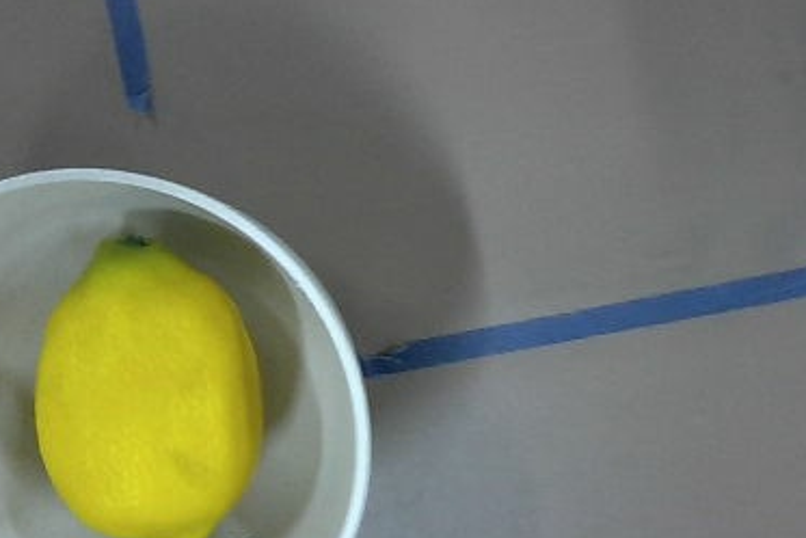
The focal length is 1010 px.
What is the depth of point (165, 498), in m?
0.288
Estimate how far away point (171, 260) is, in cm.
30.1
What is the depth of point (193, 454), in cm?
28.7
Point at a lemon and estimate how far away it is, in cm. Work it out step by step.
Position in the image: (150, 398)
Edges: (37, 369), (260, 414)
Span in the image = √((260 - 37)² + (414 - 369)²) = 227 px
Physical span ≈ 6.5 cm
Distance from the camera = focal length · physical span / span in the image = 1010 · 6.5 / 227 = 28.9 cm
